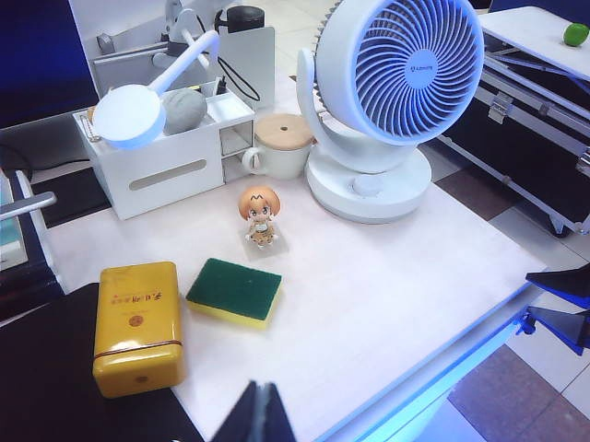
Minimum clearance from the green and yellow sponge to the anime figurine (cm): 4.8
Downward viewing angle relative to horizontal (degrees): 44
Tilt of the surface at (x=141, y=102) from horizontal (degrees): 25
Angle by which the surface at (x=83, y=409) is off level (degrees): 1
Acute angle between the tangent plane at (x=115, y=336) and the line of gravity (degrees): 88
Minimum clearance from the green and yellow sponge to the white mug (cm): 19.2
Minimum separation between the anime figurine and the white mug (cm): 12.4
